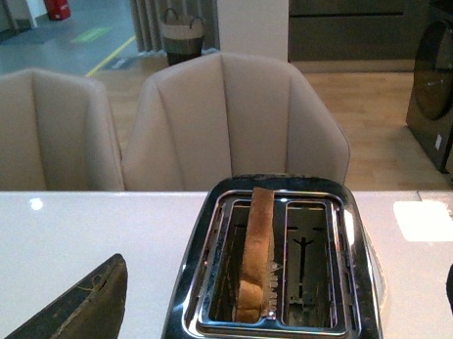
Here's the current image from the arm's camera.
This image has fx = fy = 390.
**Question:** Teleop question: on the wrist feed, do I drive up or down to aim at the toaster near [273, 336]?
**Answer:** down

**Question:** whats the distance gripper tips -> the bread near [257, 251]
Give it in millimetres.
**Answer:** 191 millimetres

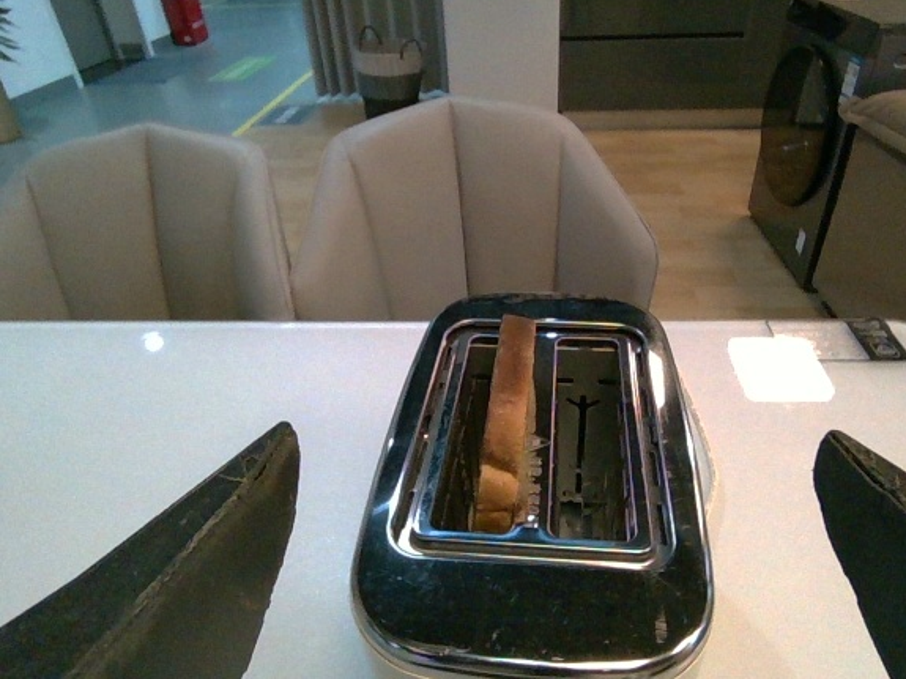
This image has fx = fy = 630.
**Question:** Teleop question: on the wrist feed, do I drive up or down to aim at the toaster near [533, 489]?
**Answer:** down

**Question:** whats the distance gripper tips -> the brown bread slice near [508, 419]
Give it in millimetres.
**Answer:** 191 millimetres

